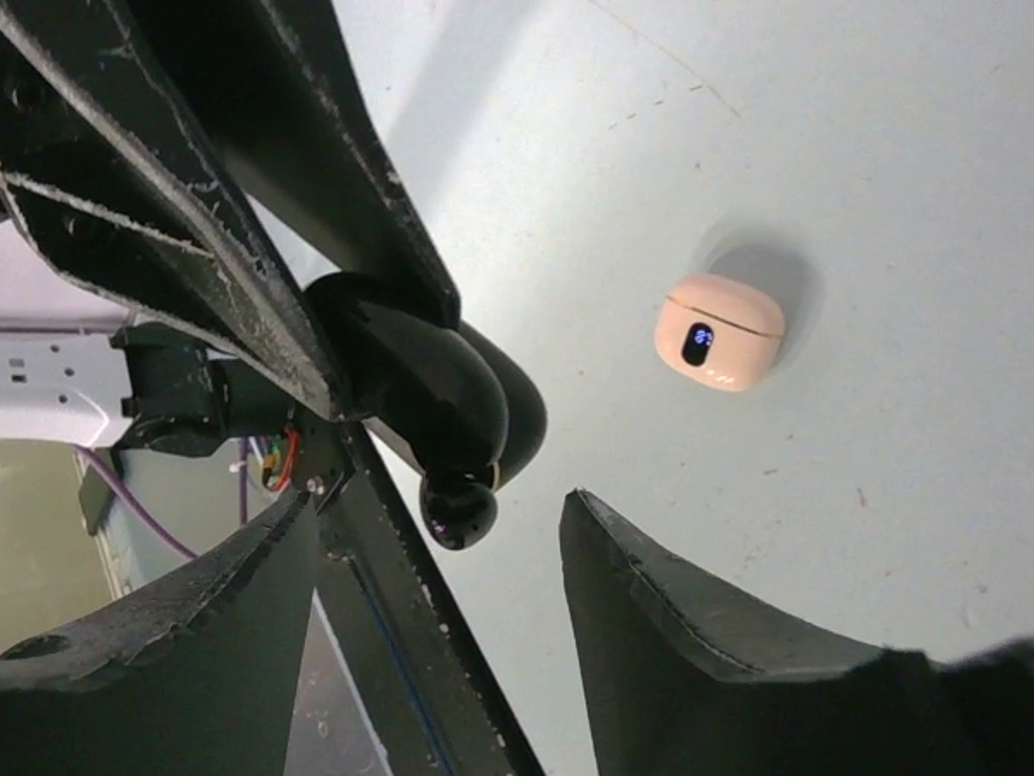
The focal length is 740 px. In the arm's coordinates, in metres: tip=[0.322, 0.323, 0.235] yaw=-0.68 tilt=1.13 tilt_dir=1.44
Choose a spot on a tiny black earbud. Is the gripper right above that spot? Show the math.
Tiny black earbud: at (459, 500)
Going straight down, the gripper lands at: (842, 458)
Offset right in the picture ≈ 0.015 m, after correcting for the viewing angle (in raw pixels, the point is left of the landing spot)
Offset up in the picture ≈ 0.002 m
Picture right, in the arm's axes = (cos(yaw), sin(yaw)) = (cos(-0.68), sin(-0.68)) = (0.778, -0.629)
Picture up, in the arm's axes = (-sin(yaw), cos(yaw)) = (0.629, 0.778)
Move = offset right · picture right + offset up · picture up = 0.015 · (0.778, -0.629) + 0.002 · (0.629, 0.778) = (0.013, -0.008) m
Target = tip + move = (0.322, 0.323) + (0.013, -0.008) = (0.335, 0.315) m
Distance to move = √(0.013² + (-0.008)²) = 0.015 m
Lined up (within 0.02 m)? 0.015 < 0.02, so yes
